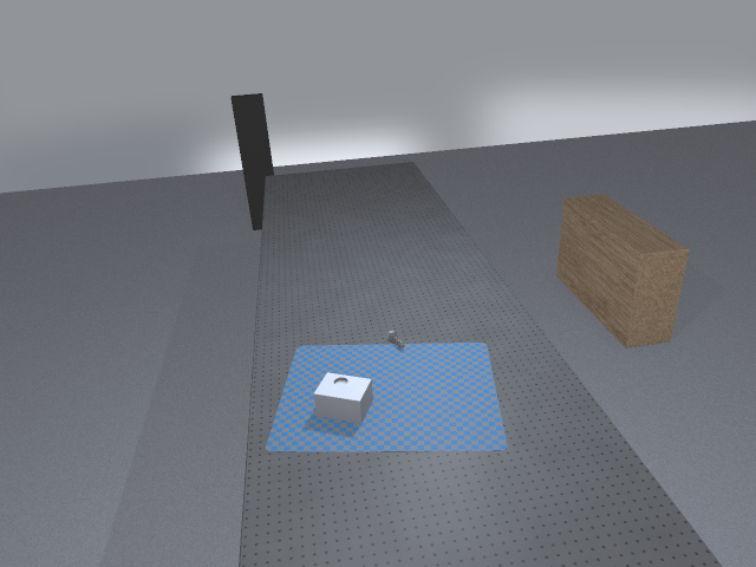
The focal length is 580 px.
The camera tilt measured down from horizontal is 27°.
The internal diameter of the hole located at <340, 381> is 2.3cm.
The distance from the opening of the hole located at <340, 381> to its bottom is 0.7cm.
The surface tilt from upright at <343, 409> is 0°.
